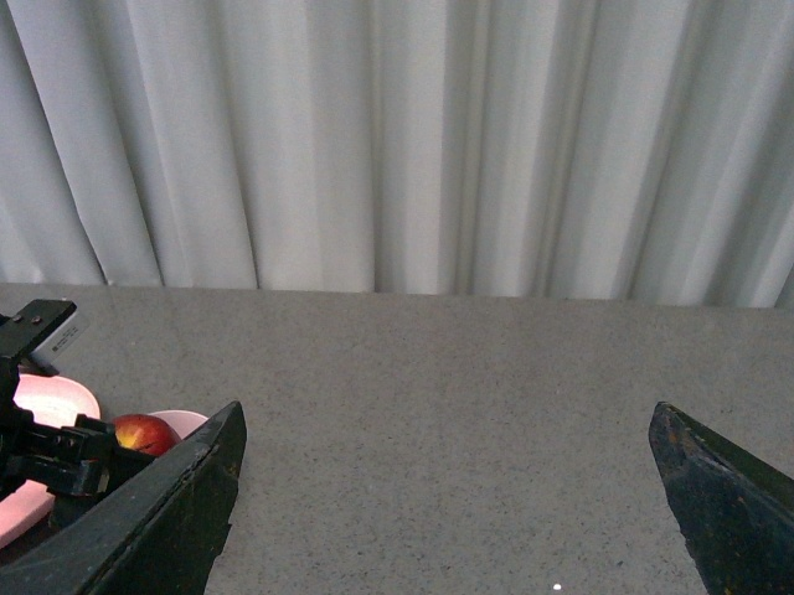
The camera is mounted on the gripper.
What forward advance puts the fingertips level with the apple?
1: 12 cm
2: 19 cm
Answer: 2
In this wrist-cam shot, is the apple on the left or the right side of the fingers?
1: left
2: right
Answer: 1
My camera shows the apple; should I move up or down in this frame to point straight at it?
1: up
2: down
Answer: 2
